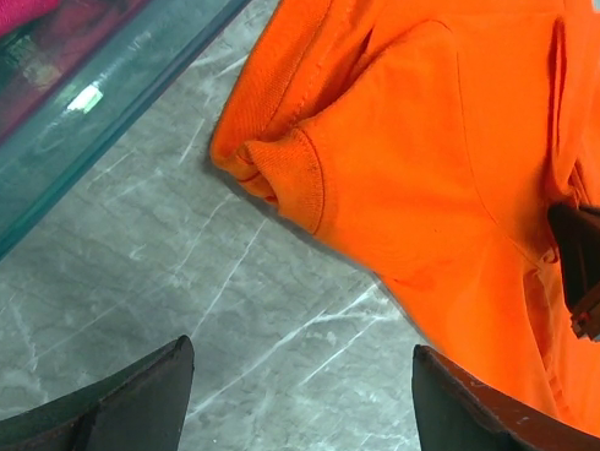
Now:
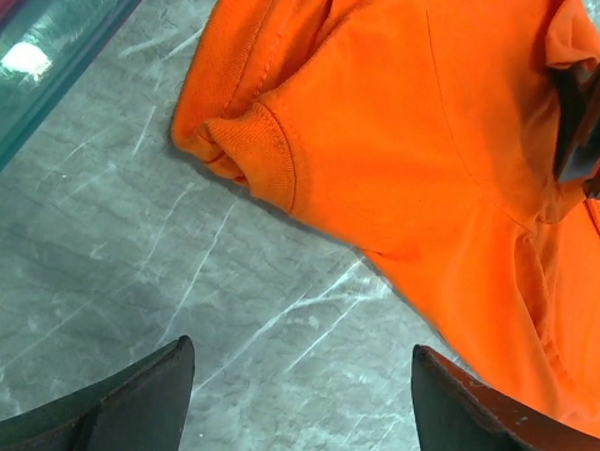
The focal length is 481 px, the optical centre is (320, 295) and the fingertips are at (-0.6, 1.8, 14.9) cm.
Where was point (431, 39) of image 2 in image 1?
[460, 79]
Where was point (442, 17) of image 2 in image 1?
[471, 58]
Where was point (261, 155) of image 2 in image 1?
[294, 177]
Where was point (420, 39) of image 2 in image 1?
[450, 78]
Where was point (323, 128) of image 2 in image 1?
[354, 156]
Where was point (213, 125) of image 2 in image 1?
[252, 147]
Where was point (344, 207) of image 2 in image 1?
[366, 233]
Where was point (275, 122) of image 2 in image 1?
[311, 147]
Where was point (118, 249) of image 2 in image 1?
[155, 252]
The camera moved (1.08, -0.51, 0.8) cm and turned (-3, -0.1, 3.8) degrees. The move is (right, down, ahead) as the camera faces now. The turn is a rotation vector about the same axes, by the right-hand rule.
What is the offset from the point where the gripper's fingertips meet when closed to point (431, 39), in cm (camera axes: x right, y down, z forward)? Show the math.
Match in image 1: (460, 79)
Lens distortion: small
Without the rotation = (460, 79) rotated by (3, 0.1, -3.8) degrees = (449, 39)
Shift in x = 449 - 431 = 18 px
Pixels from centre = 449 - 320 = 129 px
Depth = (focal length · move right - pixels from centre · move ahead) / shift = (481 · 1.08 - 129 · 0.8) / 18 = (519.48 - 103.2) / 18 = 416.28 / 18 = 23.1 cm
Right of the camera = (x - centre x) · depth / focal length = (431 - 320) · 23.1 / 481 = 5.3 cm
Down from the camera = (y - centre y) · depth / focal length = (39 - 295) · 23.1 / 481 = -12.3 cm
Offset = (right, down, depth) - fingertips = (5.3, -12.3, 23.1) - (-0.6, 1.8, 14.9) = (5.9, -14.1, 8.2) cm
Between the fingers? no
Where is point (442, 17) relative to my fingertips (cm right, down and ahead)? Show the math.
Match in image 1: (471, 58)
Lens distortion: small
Without the rotation = (471, 58) rotated by (3, 0.1, -3.8) degrees = (459, 16)
Shift in x = 459 - 442 = 17 px
Pixels from centre = 459 - 320 = 139 px
Depth = (focal length · move right - pixels from centre · move ahead) / shift = (481 · 1.08 - 139 · 0.8) / 17 = (519.48 - 111.2) / 17 = 408.28 / 17 = 24.0 cm
Right of the camera ≈ 6.2 cm
Down from the camera ≈ -14.1 cm
Offset = (right, down, depth) - fingertips = (6.2, -14.1, 24.0) - (-0.6, 1.8, 14.9) = (6.8, -15.9, 9.1) cm
Between the fingers? no
